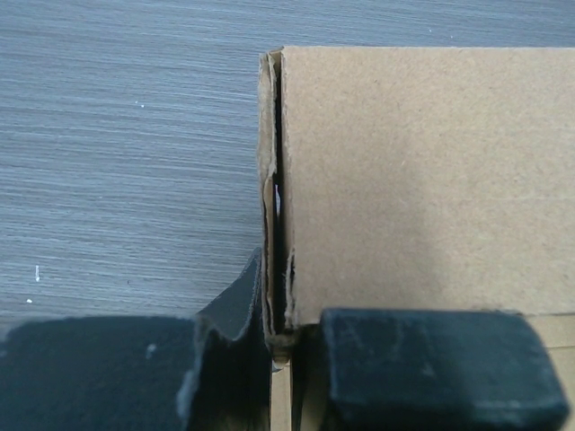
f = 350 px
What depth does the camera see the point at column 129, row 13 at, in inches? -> 12.3 inches.
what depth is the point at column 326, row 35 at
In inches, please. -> 12.6 inches.
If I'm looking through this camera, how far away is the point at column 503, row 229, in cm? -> 6.2 centimeters.
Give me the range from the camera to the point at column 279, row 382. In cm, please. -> 21.0 centimeters.
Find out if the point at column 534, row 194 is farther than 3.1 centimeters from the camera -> Yes.
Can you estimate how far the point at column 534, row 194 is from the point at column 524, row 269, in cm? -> 1.6 centimeters.
